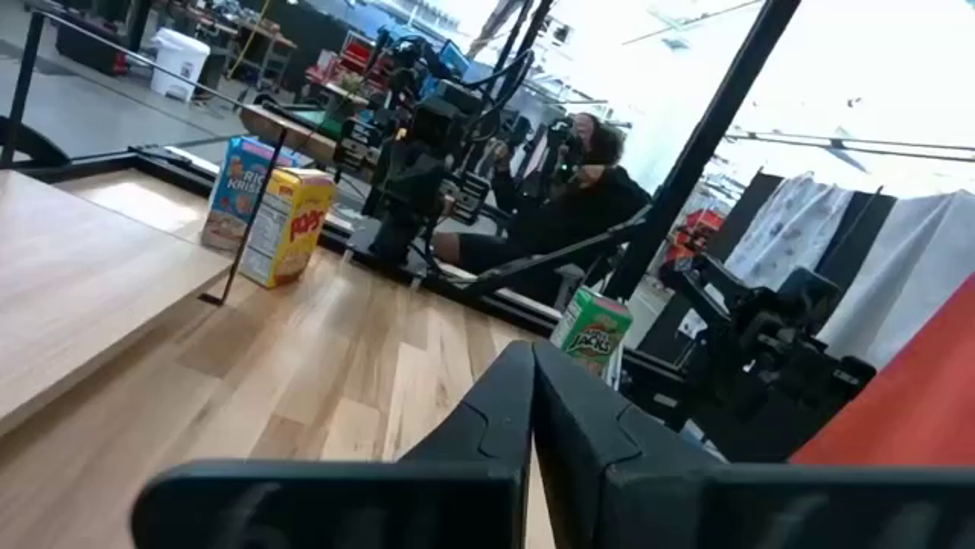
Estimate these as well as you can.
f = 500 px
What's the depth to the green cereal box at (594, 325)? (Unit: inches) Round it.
26 in.
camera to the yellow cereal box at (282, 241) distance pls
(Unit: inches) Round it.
21 in.
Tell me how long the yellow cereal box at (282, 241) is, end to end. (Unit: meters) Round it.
0.14 m.
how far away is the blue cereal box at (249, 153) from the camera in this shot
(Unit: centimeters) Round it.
54 cm.
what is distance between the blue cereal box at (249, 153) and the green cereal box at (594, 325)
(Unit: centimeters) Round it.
47 cm.
